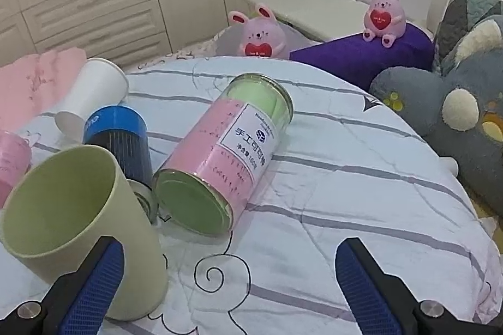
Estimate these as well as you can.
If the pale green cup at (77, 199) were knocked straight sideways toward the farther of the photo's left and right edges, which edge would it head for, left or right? right
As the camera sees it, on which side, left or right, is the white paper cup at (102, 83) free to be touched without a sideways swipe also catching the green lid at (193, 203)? left
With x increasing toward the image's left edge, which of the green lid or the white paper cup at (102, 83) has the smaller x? the green lid
